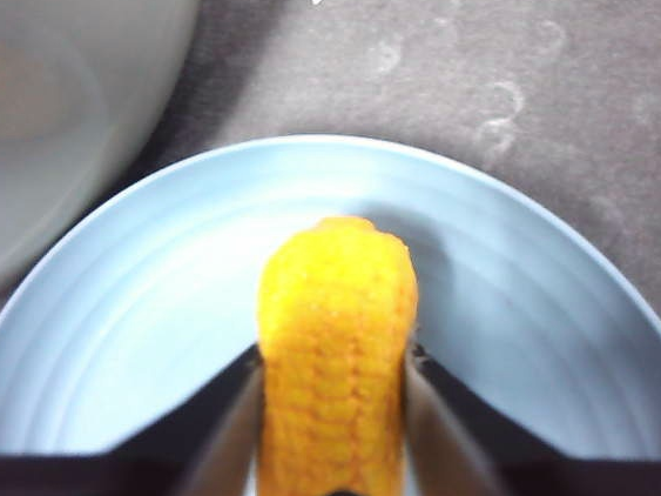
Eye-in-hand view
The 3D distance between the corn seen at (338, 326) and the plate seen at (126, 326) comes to 8.5 centimetres.
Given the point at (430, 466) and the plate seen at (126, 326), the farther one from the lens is the plate seen at (126, 326).
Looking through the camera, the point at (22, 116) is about 14.3 centimetres away.
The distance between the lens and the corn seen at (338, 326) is 11.4 centimetres.
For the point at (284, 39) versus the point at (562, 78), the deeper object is the point at (284, 39).
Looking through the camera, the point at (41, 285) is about 15.7 centimetres away.
